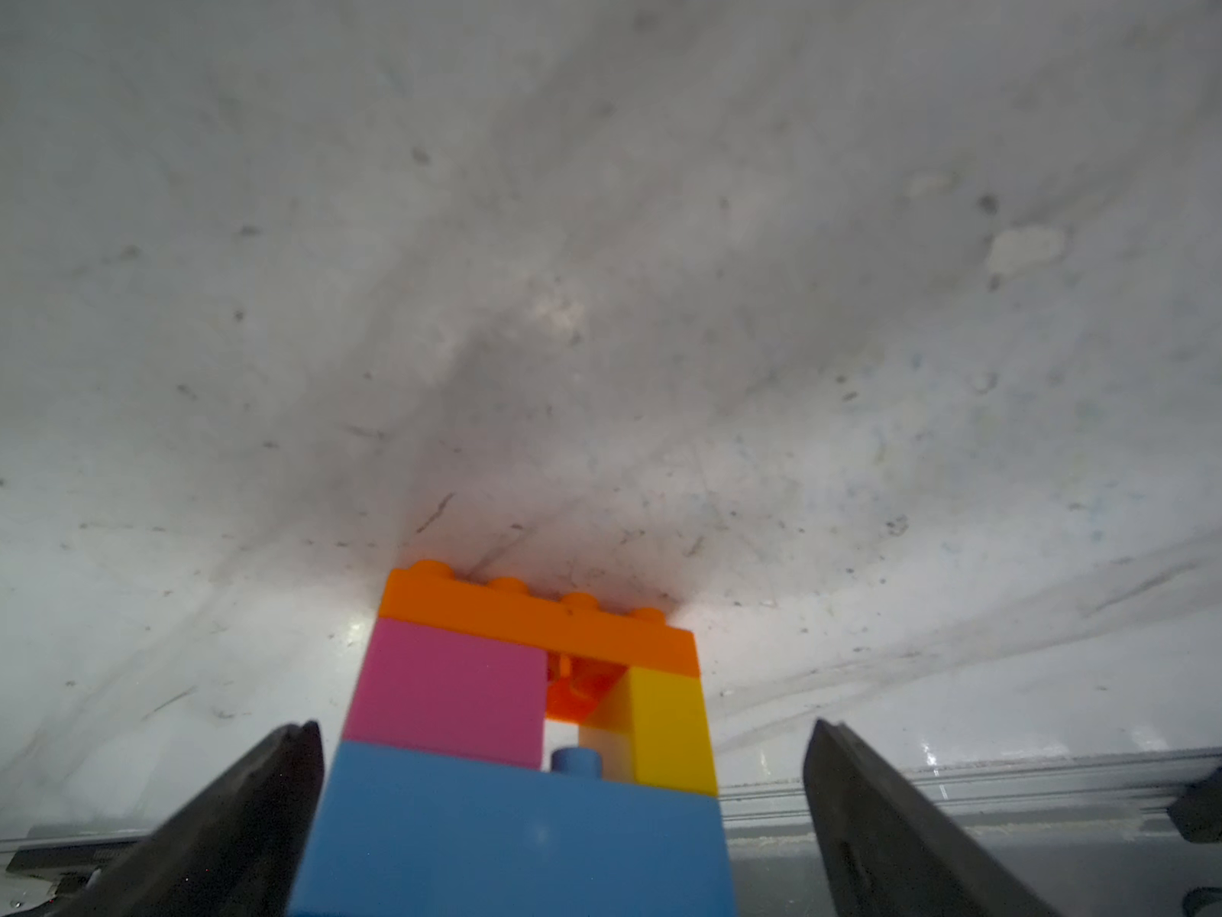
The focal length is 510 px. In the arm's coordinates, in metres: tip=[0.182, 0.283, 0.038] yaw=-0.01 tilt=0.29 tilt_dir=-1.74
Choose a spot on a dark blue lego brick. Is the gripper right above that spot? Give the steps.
Dark blue lego brick: pixel (434, 835)
Spot straight below the gripper: (568, 752)
Offset right in the image ≈ -0.019 m
Offset up in the image ≈ 0.014 m, ignoring height (the point only appears below the landing spot because of the viewpoint)
Image right, in the arm's axes = (cos(yaw), sin(yaw)) = (cos(-0.01), sin(-0.01)) = (1.000, -0.010)
Image up, in the arm's axes = (-sin(yaw), cos(yaw)) = (0.010, 1.000)
Move = offset right * image right + offset up * image up = -0.019 * (1.000, -0.010) + 0.014 * (0.010, 1.000) = (-0.019, 0.014) m
New position = tip + move = (0.182, 0.283) + (-0.019, 0.014) = (0.163, 0.297) m
Length of the move = sqrt((-0.019)^2 + 0.014^2) = 0.024 m
Lined up (within 0.02 m)? 0.024 >= 0.02, so no
